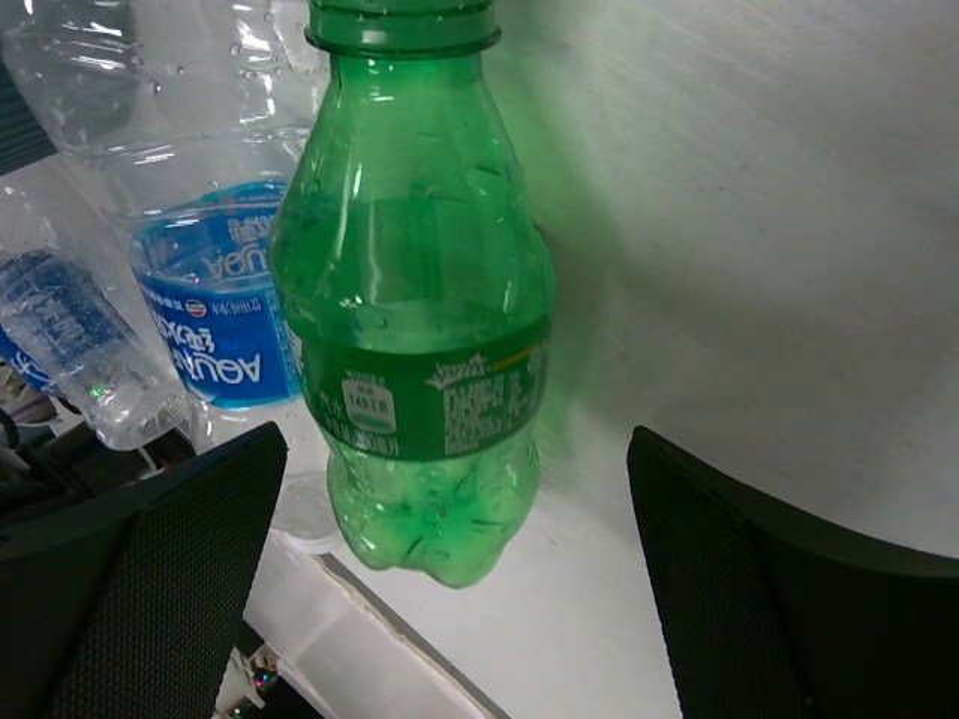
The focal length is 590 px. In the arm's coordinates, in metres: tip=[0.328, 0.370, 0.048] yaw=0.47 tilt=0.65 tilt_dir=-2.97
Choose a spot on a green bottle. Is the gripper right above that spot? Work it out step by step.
Green bottle: at (411, 262)
Spot straight below the gripper: (454, 433)
Gap right in the image ≈ 0.003 m
Gap up in the image ≈ 0.056 m
Image right, in the arm's axes = (cos(yaw), sin(yaw)) = (cos(0.47), sin(0.47)) = (0.892, 0.453)
Image up, in the arm's axes = (-sin(yaw), cos(yaw)) = (-0.453, 0.892)
Move = gap right × image right + gap up × image up = 0.003 × (0.892, 0.453) + 0.056 × (-0.453, 0.892) = (-0.023, 0.051) m
New position = tip + move = (0.328, 0.370) + (-0.023, 0.051) = (0.305, 0.421) m
Length of the move = √((-0.023)² + 0.051²) = 0.056 m
Lined up (within 0.02 m)? 0.056 ≥ 0.02, so no
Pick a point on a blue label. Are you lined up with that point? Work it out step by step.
Blue label: at (212, 295)
Spot straight below the gripper: (454, 433)
Gap right in the image ≈ -0.058 m
Gap up in the image ≈ 0.029 m
Image right, in the arm's axes = (cos(yaw), sin(yaw)) = (cos(0.47), sin(0.47)) = (0.892, 0.453)
Image up, in the arm's axes = (-sin(yaw), cos(yaw)) = (-0.453, 0.892)
Move = gap right × image right + gap up × image up = -0.058 × (0.892, 0.453) + 0.029 × (-0.453, 0.892) = (-0.065, 0.000) m
New position = tip + move = (0.328, 0.370) + (-0.065, 0.000) = (0.263, 0.370) m
Length of the move = √((-0.065)² + 0.000²) = 0.065 m
Lined up (within 0.02 m)? 0.065 ≥ 0.02, so no
